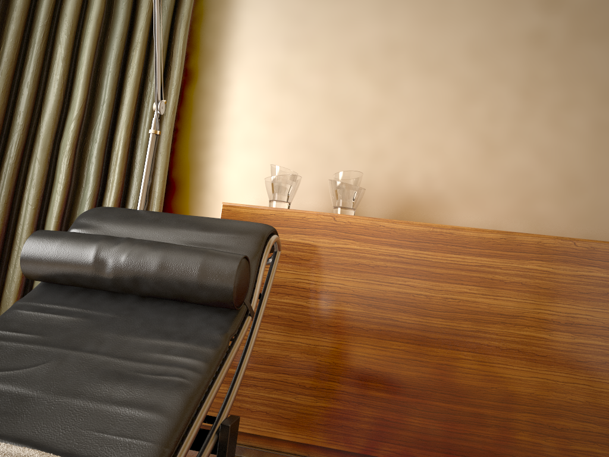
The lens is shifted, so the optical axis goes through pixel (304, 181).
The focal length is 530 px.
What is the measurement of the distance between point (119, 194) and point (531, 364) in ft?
5.57

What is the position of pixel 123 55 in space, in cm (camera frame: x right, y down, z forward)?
(-81, -56, 236)

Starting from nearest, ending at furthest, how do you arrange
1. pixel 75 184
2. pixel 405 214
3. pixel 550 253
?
pixel 550 253 < pixel 75 184 < pixel 405 214

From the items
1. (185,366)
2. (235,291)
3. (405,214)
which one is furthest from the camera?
(405,214)

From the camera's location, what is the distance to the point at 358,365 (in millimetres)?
1848

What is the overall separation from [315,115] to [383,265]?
90 cm

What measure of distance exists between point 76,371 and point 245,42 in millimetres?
1907

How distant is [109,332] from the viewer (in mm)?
1183

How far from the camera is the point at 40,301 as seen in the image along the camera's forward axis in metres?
1.28

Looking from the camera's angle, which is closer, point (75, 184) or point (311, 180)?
point (75, 184)

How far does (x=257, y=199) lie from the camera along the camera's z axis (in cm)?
247

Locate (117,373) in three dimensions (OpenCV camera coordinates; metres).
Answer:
(-0.38, 0.39, 1.06)

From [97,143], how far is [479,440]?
1.82 metres

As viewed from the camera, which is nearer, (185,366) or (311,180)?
(185,366)

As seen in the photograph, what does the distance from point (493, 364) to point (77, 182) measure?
1.75 meters

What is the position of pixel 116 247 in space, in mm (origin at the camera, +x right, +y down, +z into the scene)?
(-454, 159, 1268)

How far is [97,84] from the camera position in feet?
7.39

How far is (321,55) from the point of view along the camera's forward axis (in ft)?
8.38

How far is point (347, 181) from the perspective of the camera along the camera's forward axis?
2.08 meters

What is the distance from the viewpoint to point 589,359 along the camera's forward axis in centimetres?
174

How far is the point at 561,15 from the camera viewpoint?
7.87 ft

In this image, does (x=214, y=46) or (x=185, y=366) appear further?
(x=214, y=46)

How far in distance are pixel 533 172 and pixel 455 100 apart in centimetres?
47
